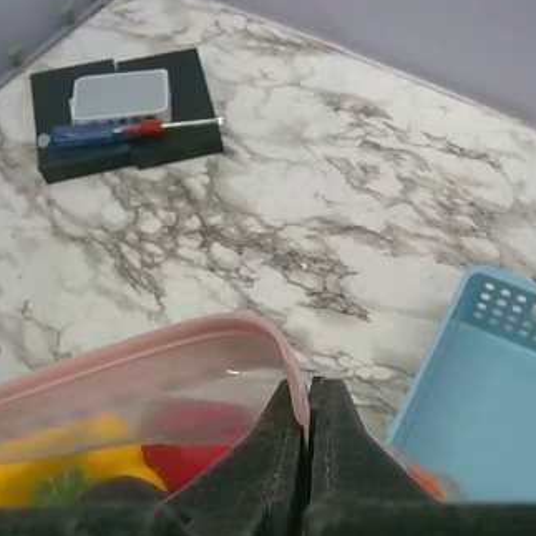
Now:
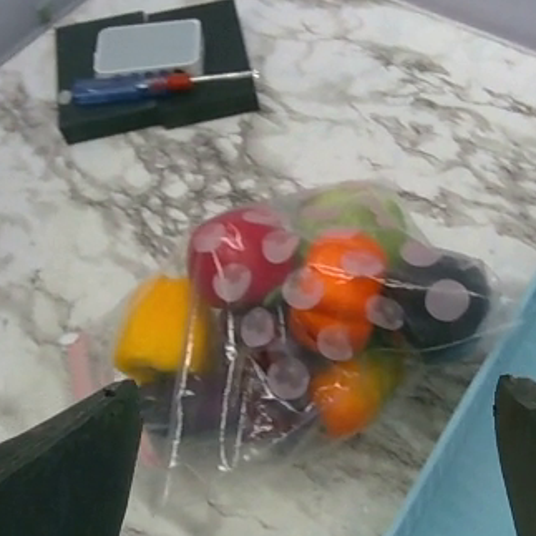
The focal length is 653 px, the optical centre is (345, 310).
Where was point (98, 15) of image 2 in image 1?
[70, 62]
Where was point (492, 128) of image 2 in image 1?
[430, 168]
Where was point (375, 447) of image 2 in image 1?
hidden
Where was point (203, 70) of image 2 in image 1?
[172, 116]
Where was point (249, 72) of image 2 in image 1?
[215, 119]
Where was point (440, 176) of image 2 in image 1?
[386, 211]
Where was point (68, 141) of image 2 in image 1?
[48, 181]
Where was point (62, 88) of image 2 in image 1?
[40, 132]
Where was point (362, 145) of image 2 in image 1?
[317, 183]
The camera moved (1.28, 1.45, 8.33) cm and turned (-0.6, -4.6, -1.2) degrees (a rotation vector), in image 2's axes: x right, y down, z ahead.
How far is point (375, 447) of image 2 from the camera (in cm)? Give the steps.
Same point in image 1: hidden, so can't triangulate
Depth by eye ≈ 49.0 cm
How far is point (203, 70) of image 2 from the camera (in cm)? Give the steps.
Same point in image 1: (172, 116)
Lens distortion: small
Without the rotation = (172, 116) rotated by (0.6, 4.6, 1.2) degrees = (231, 109)
Disparity in y = 109 − 70 = 39 px
Pixels from centre = 109 − 310 = -201 px
Depth = (focal length × move down − pixels from centre × move ahead) ÷ disparity = (653 × 1.45 − (-201) × 8.33) ÷ 39 = (946.85 − (-1674.33)) ÷ 39 = 2621.18 ÷ 39 = 67.2 cm
